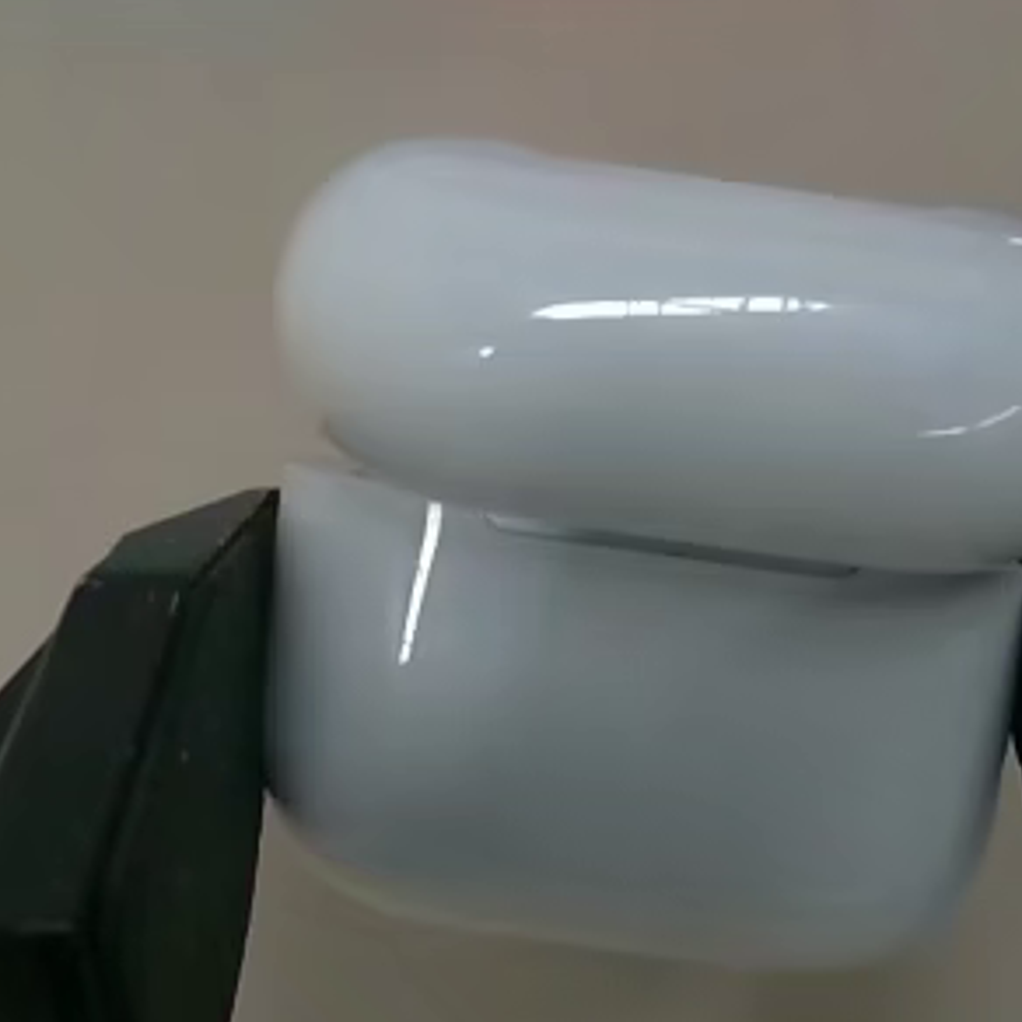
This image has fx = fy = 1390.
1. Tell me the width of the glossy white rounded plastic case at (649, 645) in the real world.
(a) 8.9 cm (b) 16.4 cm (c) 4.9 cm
c
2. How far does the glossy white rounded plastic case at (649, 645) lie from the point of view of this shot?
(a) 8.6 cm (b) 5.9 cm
a
